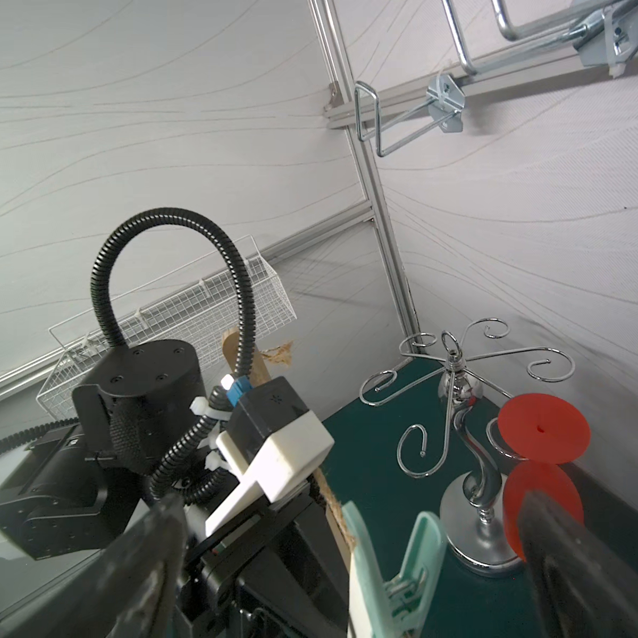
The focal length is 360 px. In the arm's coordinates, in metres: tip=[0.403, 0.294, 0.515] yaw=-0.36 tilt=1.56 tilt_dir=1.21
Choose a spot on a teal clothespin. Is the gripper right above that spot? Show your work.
Teal clothespin: pixel (388, 605)
Where the gripper would land: (393, 628)
Gap right in the image ≈ -0.001 m
Gap up in the image ≈ 0.006 m
Image right, in the arm's axes = (cos(yaw), sin(yaw)) = (cos(-0.36), sin(-0.36)) = (0.936, -0.352)
Image up, in the arm's axes = (-sin(yaw), cos(yaw)) = (0.352, 0.936)
Move = gap right * image right + gap up * image up = -0.001 * (0.936, -0.352) + 0.006 * (0.352, 0.936) = (0.001, 0.006) m
New position = tip + move = (0.403, 0.294) + (0.001, 0.006) = (0.404, 0.300) m
Distance to move = sqrt(0.001^2 + 0.006^2) = 0.006 m
Lined up (within 0.02 m)? 0.006 < 0.02, so yes
